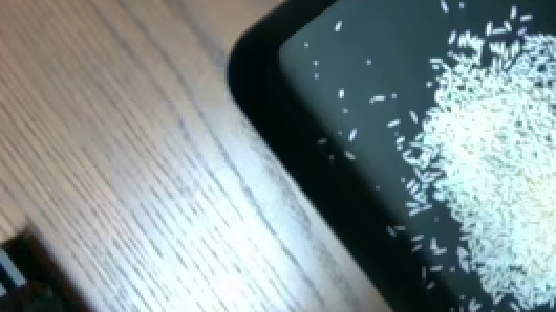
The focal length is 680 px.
- pixel <129, 269> camera depth: 40.0 centimetres
- pixel <28, 162> camera depth: 40.3 centimetres
- pixel <248, 252> camera depth: 38.2 centimetres
- pixel <97, 126> camera depth: 39.0 centimetres
